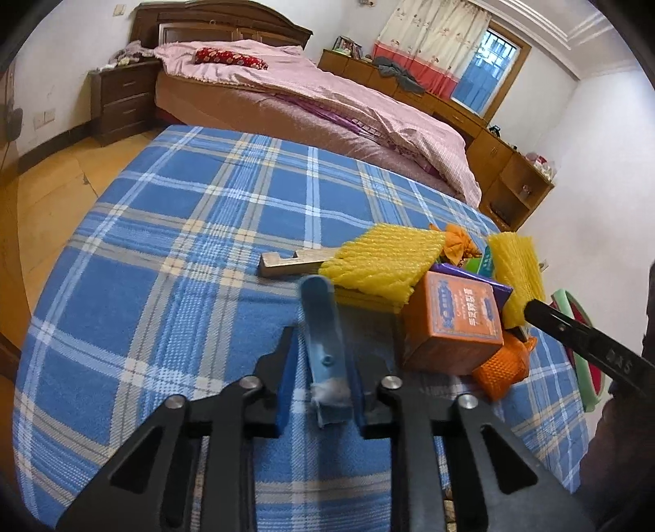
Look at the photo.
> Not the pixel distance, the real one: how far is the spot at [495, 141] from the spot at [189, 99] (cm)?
About 289.7 cm.
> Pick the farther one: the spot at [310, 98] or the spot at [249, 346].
The spot at [310, 98].
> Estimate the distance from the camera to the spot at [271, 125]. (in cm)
About 85.0 cm.
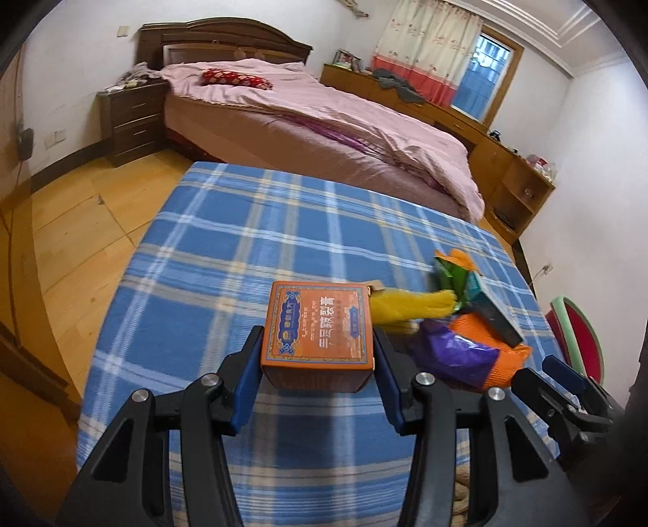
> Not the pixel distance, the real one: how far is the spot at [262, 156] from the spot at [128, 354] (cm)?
About 103.5 cm.
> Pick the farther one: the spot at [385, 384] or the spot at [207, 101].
The spot at [207, 101].
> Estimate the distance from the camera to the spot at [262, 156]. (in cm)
About 99.1 cm.
